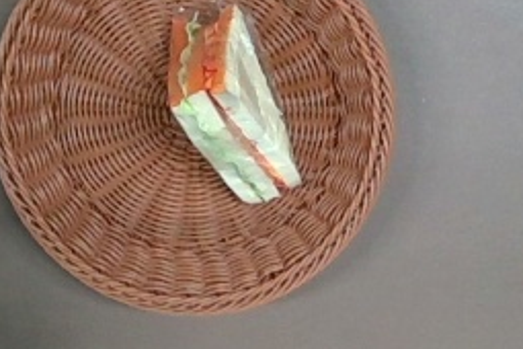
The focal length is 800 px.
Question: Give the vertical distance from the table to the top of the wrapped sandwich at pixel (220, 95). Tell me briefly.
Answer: The top of the wrapped sandwich at pixel (220, 95) is 13.4 cm above the table.

